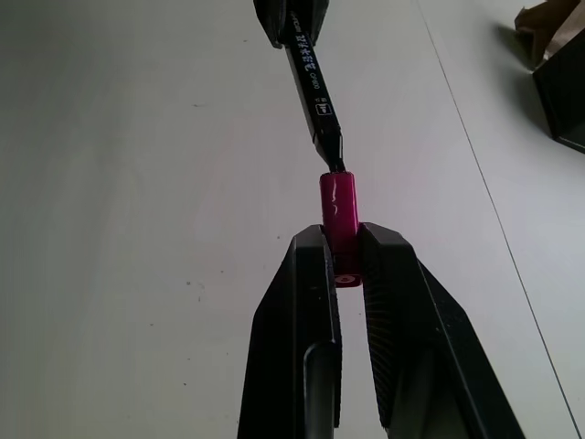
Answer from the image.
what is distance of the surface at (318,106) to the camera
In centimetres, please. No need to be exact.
around 12 centimetres
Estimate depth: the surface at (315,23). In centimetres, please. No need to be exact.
around 15 centimetres
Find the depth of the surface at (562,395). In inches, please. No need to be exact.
around 9 inches
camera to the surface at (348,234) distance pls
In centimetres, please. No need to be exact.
around 10 centimetres
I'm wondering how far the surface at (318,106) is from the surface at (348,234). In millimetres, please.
around 46 millimetres
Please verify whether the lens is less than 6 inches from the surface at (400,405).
yes
